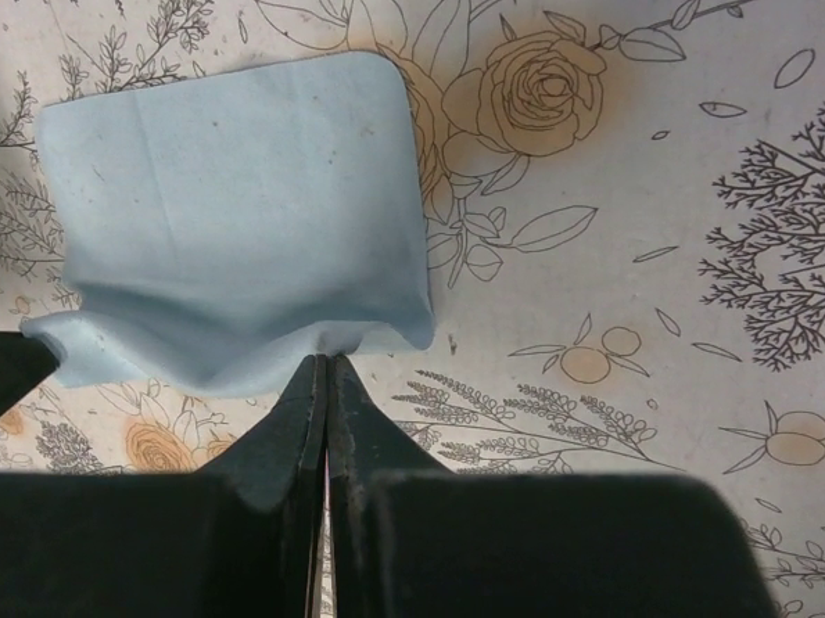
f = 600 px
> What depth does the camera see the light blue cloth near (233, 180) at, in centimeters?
The light blue cloth near (233, 180) sits about 17.5 centimeters away.
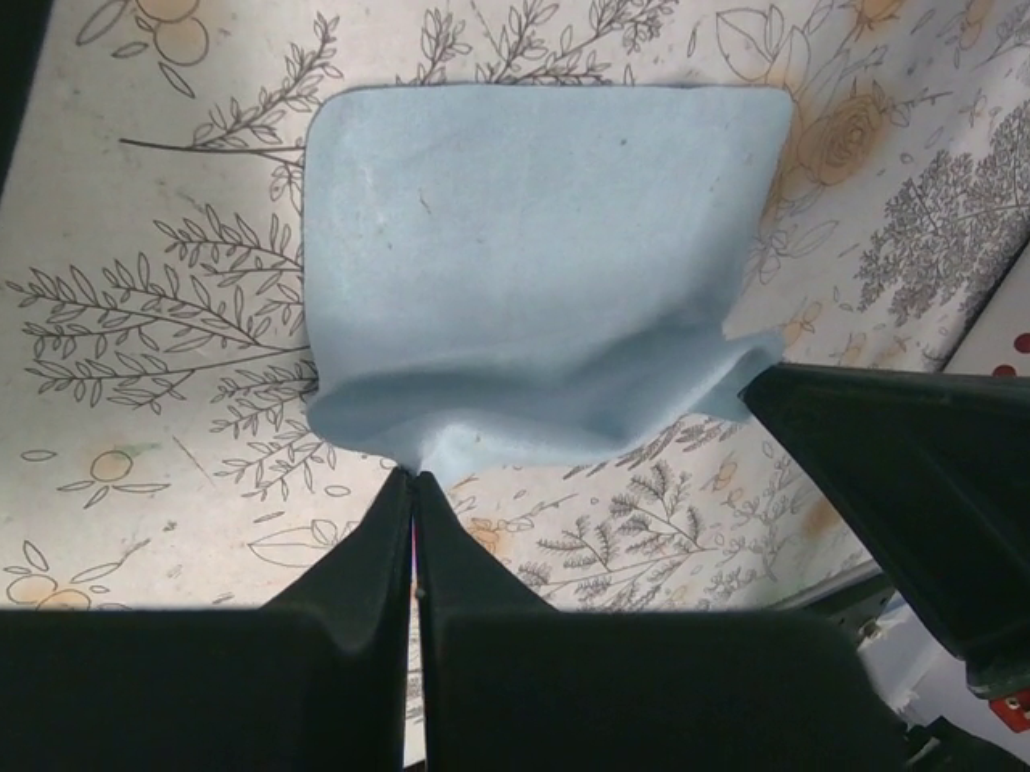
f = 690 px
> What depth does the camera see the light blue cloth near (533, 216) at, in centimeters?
The light blue cloth near (533, 216) sits about 16.6 centimeters away.
